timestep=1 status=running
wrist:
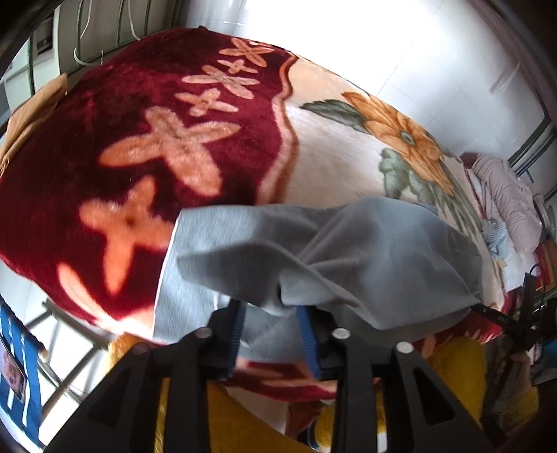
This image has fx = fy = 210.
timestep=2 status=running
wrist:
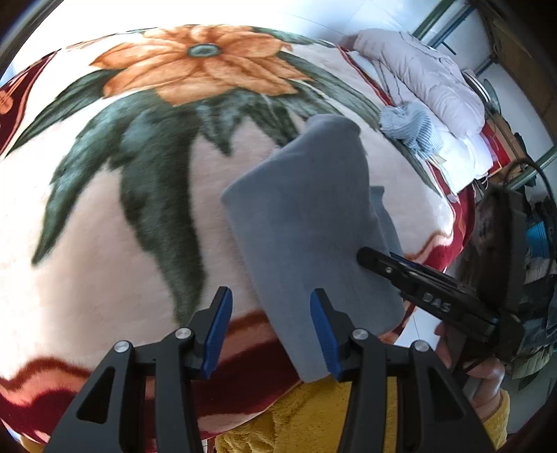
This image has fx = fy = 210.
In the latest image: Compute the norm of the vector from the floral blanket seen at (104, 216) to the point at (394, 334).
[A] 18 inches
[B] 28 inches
A

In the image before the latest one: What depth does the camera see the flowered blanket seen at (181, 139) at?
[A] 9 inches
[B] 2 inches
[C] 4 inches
A

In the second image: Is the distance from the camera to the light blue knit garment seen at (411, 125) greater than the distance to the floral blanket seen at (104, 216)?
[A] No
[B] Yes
B

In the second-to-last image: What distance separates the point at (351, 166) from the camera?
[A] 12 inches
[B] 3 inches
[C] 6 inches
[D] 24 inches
A

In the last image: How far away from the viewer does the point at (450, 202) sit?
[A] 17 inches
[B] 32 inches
A

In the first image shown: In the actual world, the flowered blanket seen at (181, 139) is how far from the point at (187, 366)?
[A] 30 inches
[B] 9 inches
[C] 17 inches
B

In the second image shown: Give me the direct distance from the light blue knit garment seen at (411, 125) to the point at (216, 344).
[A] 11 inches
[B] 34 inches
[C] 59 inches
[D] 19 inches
D

